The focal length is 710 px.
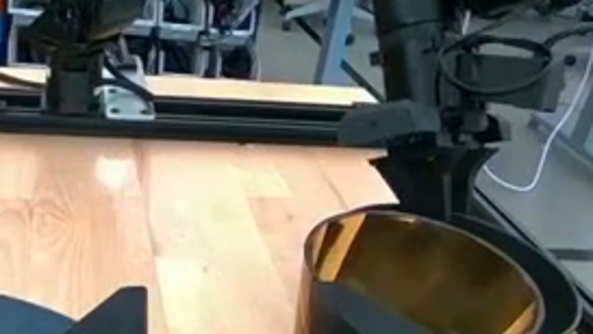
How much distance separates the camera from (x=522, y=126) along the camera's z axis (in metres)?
3.486

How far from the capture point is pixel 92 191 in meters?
0.585

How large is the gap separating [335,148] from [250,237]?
0.220 meters

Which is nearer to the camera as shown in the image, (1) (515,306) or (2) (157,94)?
(1) (515,306)

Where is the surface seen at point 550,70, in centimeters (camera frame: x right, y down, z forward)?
(15.3, -5.9, 47.5)

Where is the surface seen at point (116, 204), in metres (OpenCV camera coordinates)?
(-0.151, 0.032, 0.571)

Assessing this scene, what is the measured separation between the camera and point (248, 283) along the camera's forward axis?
0.514 meters

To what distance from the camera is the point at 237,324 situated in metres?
0.471

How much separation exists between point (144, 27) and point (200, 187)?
1757mm

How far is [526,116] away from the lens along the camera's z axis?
3.575 meters

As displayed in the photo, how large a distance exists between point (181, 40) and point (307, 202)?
70.66 inches

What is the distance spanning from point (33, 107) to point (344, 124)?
0.378 m

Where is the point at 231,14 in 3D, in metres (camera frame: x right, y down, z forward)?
(-0.223, -0.505, 2.348)

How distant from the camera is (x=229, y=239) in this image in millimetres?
559

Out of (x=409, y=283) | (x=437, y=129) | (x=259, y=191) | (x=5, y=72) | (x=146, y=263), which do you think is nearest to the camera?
(x=409, y=283)

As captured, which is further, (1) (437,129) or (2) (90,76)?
(2) (90,76)

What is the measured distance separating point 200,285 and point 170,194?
0.434ft

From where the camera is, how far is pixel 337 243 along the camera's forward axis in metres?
0.302

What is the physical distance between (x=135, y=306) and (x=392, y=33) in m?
0.431

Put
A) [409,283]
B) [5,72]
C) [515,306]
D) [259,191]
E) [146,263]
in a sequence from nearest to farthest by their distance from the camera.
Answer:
[515,306]
[409,283]
[146,263]
[259,191]
[5,72]

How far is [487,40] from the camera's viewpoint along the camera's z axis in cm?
48.8

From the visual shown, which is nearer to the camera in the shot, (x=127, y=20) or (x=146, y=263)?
(x=146, y=263)

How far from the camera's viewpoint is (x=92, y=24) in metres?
0.629
